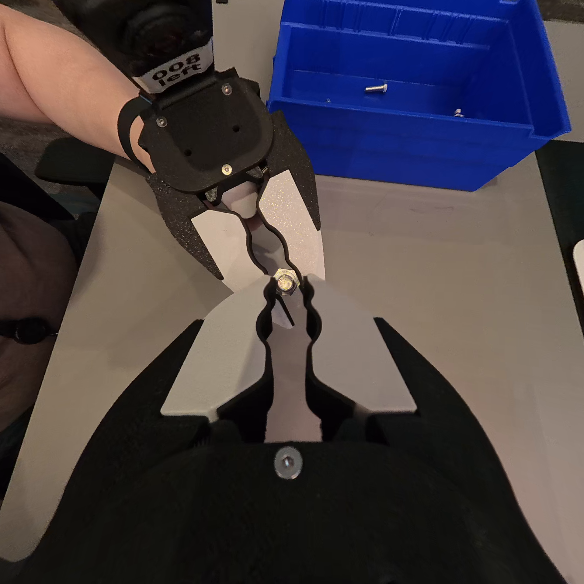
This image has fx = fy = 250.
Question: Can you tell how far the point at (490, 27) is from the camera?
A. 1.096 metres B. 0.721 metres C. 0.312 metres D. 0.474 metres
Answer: C.

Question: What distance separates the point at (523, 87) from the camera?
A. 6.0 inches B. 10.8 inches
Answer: B.

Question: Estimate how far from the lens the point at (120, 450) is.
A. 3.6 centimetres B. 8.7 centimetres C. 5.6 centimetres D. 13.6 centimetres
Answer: C.

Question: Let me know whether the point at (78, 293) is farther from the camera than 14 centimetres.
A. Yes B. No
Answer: A.

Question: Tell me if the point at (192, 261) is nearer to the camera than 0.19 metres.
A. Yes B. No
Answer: B.

